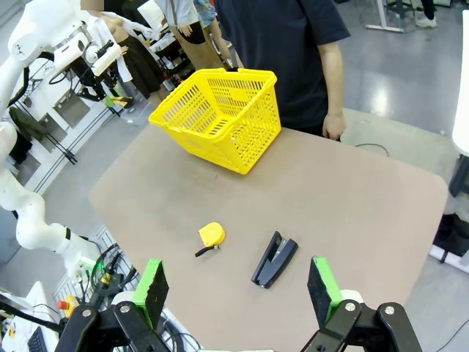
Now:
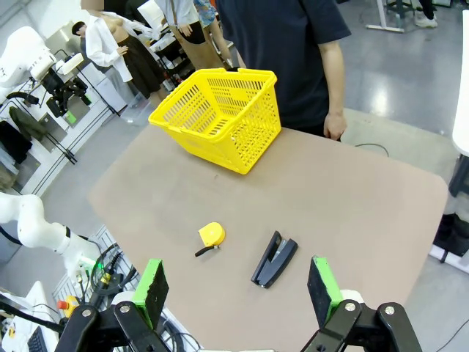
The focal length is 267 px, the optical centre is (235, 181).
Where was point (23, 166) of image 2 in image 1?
[23, 167]
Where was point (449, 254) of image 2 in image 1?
[449, 254]
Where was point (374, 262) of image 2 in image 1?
[374, 262]
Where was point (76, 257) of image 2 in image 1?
[76, 257]
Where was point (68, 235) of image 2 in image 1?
[68, 236]
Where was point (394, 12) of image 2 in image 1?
[394, 12]
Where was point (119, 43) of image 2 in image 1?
[119, 43]
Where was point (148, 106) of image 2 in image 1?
[148, 106]
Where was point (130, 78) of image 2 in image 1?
[130, 78]
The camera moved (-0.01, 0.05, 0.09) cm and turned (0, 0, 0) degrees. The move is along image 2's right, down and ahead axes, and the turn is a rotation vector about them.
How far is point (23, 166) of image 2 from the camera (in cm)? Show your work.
Match in image 1: (23, 167)
Lens distortion: too large to triangulate
Depth by eye ≈ 338.7 cm
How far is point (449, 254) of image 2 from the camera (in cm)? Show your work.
Match in image 1: (449, 254)
Lens distortion: too large to triangulate
Depth by eye ≈ 102.0 cm
